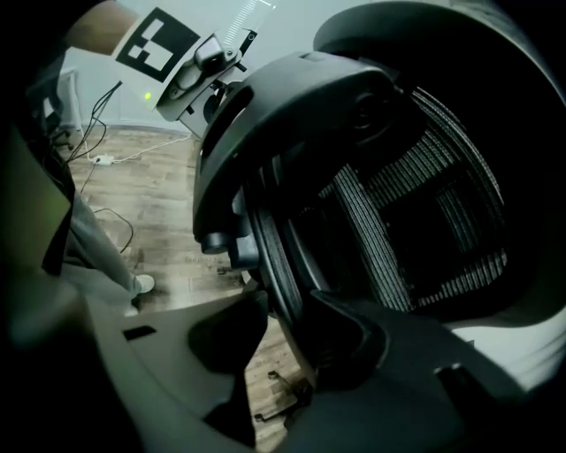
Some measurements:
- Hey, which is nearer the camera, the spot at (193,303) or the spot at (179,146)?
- Looking at the spot at (193,303) and the spot at (179,146), the camera sits closer to the spot at (193,303).
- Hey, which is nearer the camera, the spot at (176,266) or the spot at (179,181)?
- Looking at the spot at (176,266) and the spot at (179,181), the camera sits closer to the spot at (176,266).
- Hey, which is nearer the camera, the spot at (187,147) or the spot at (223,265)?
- Looking at the spot at (187,147) and the spot at (223,265), the camera sits closer to the spot at (223,265).
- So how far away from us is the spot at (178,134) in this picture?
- From the viewpoint of this photo, the spot at (178,134) is 1.139 m away.
